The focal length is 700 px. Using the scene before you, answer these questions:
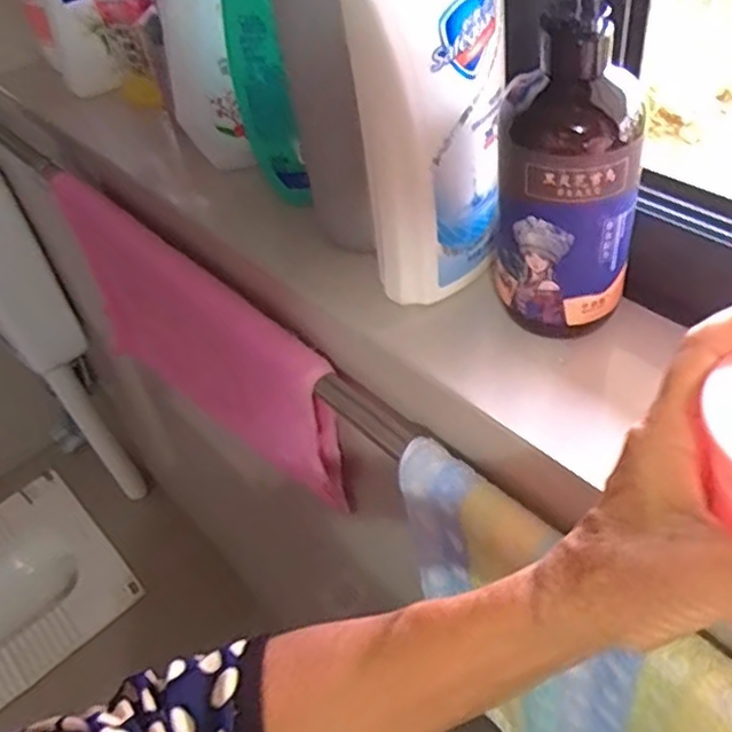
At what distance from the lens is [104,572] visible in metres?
1.646

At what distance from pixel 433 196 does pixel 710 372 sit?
17.8 cm

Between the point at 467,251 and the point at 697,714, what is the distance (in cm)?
25.4

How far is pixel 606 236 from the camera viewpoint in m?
0.336

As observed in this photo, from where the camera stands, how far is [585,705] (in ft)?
1.285

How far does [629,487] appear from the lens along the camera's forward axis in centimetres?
24.7

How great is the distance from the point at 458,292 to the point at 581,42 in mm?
169

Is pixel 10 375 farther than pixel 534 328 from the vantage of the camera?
Yes

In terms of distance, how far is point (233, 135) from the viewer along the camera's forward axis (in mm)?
527

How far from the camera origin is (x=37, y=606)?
1.614m

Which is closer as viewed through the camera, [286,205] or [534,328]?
[534,328]

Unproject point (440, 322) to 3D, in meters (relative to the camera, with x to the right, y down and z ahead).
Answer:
(0.045, -0.027, 0.420)

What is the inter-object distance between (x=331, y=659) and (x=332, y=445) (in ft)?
0.818

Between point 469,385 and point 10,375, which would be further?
point 10,375

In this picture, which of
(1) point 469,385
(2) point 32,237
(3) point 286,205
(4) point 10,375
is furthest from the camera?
(4) point 10,375

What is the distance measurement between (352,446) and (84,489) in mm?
1332

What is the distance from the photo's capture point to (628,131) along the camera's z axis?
12.10 inches

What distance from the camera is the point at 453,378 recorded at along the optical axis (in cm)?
39.8

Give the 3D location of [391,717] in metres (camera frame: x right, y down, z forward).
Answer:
(0.010, 0.134, 0.279)

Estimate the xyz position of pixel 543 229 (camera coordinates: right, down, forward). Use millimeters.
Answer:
(88, -67, 337)

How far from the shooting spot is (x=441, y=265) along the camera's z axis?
403 millimetres

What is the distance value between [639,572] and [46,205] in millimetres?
1003

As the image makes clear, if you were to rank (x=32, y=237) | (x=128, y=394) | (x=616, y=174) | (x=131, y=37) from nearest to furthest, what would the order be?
(x=616, y=174) < (x=131, y=37) < (x=32, y=237) < (x=128, y=394)
